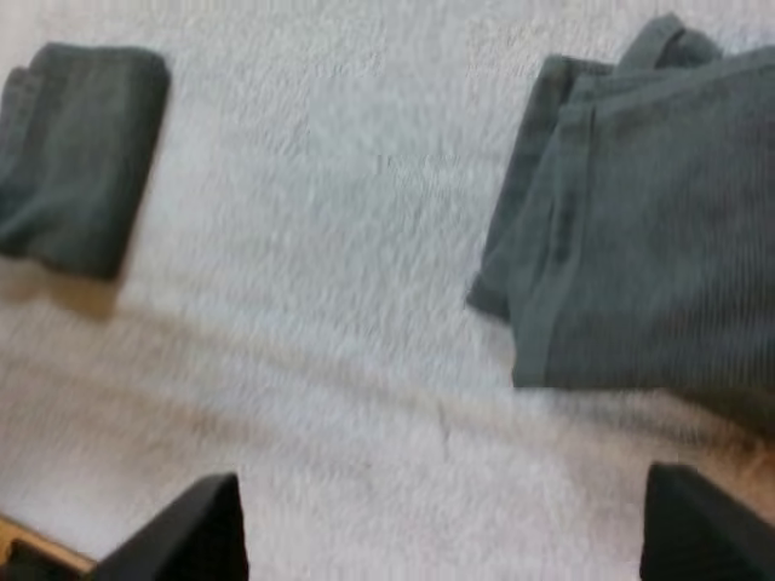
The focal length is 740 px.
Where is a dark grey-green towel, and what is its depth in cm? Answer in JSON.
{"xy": [81, 111], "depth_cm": 48.7}
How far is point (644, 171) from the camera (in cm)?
28.3
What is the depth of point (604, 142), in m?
0.297
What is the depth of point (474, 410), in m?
0.345
